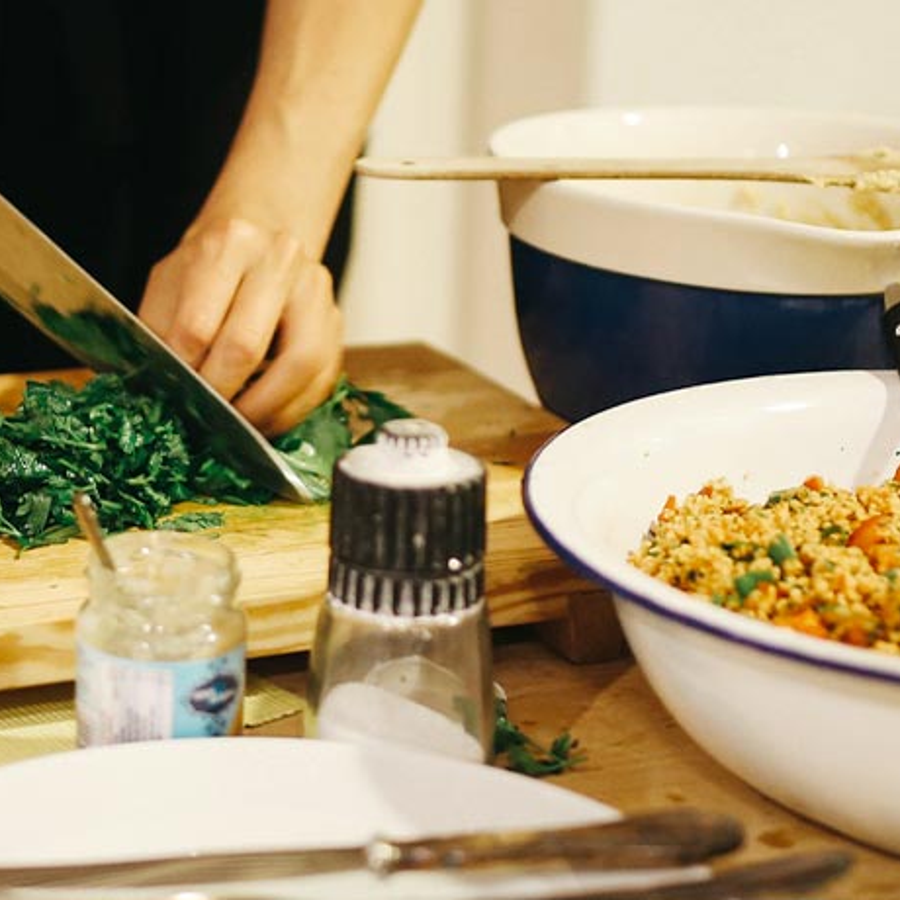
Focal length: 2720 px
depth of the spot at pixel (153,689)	819 millimeters
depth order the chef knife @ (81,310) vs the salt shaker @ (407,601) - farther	the chef knife
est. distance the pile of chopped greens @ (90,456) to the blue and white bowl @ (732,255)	256 millimeters
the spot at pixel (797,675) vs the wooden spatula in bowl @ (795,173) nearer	the spot at pixel (797,675)
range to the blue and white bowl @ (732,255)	1033 millimeters
